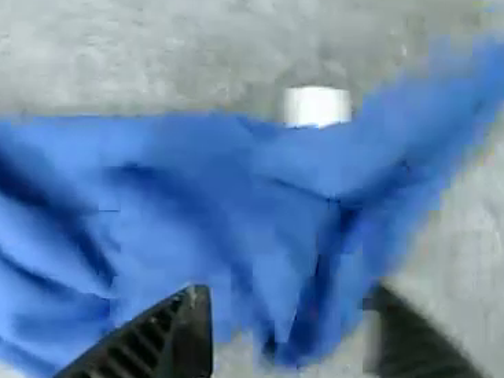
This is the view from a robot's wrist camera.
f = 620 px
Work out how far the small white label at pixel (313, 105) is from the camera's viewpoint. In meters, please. 0.273
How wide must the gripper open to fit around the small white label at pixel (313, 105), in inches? 0.7
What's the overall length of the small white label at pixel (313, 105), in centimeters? 3.0
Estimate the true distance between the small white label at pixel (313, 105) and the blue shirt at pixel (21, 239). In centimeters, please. 13.6
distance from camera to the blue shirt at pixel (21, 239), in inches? 10.2
